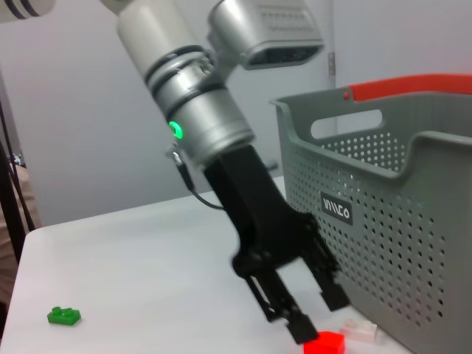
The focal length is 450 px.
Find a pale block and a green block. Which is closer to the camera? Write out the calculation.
Pale block: at (359, 332), depth ≈ 42.2 cm
Green block: at (64, 316), depth ≈ 48.4 cm
Depths: 42.2 < 48.4
Answer: pale block
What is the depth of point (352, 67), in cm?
87.1
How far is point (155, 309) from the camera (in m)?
0.497
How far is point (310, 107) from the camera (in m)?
0.591
